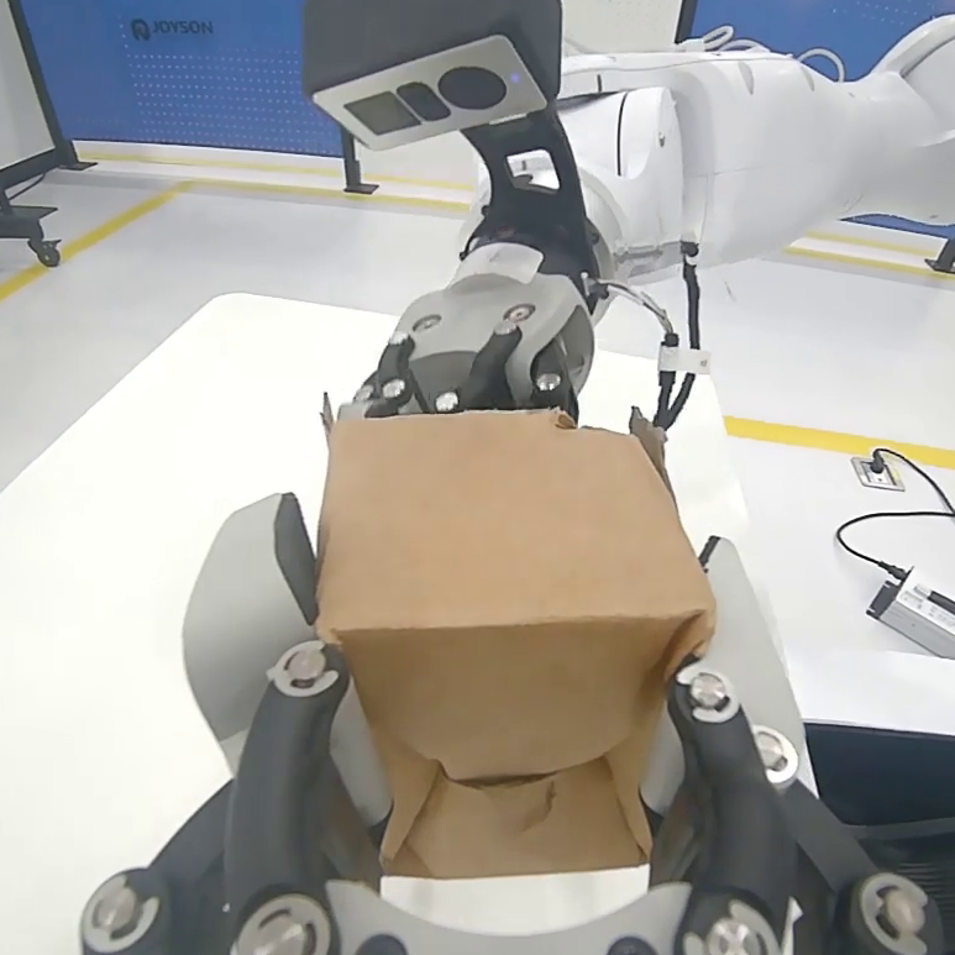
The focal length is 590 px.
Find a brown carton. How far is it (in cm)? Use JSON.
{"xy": [513, 586], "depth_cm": 9.7}
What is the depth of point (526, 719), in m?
0.11
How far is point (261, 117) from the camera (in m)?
2.71
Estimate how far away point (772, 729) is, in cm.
8.9
